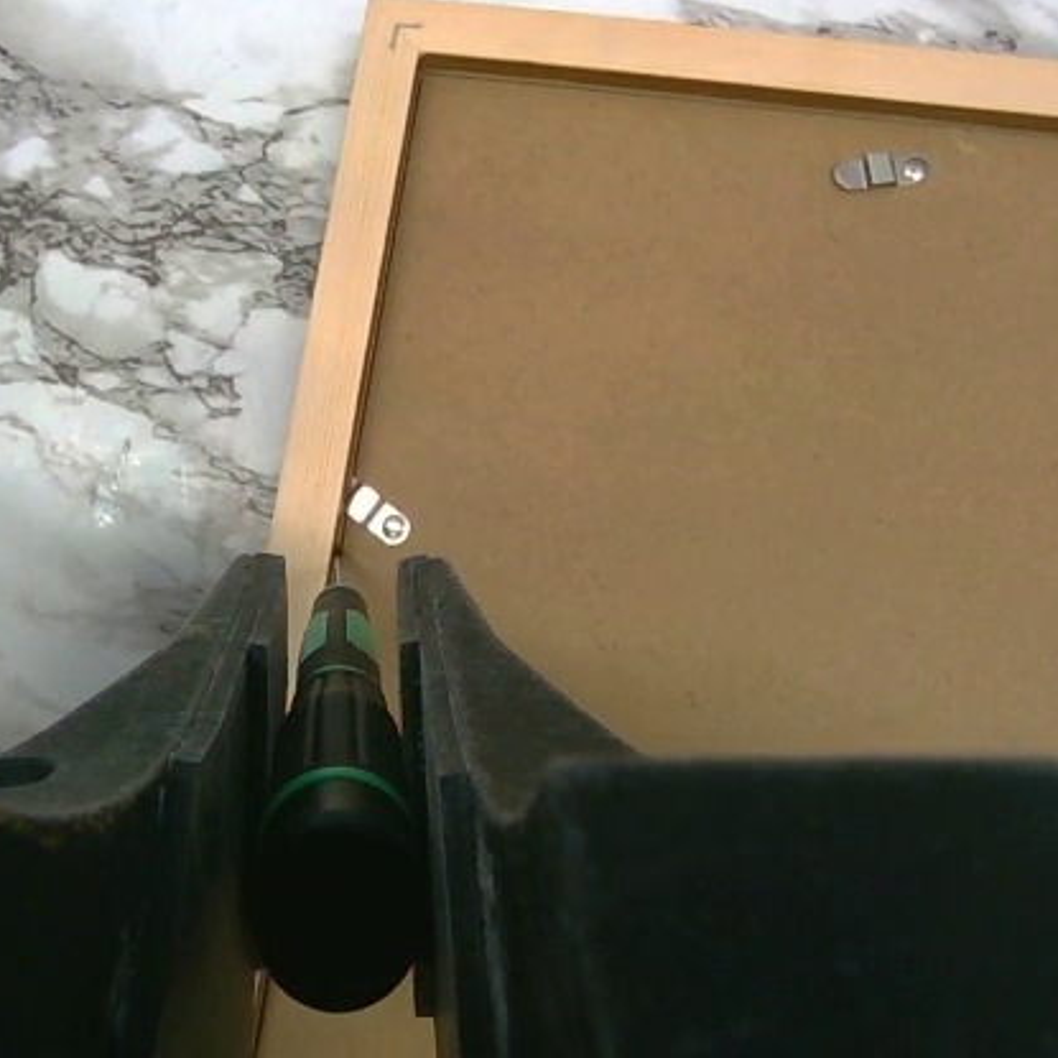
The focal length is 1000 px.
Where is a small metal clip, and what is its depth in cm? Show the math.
Pixel: (870, 172)
Opposite edges: (834, 172), (929, 172)
Size in pixels = 929 − 834 = 95 px
Physical size ≈ 2.3 cm
Depth = focal length × physical size ÷ size in pixels = 1000 × 2.3 ÷ 95 = 24.2 cm
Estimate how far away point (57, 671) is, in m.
0.247
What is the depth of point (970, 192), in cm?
23.9
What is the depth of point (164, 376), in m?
0.258
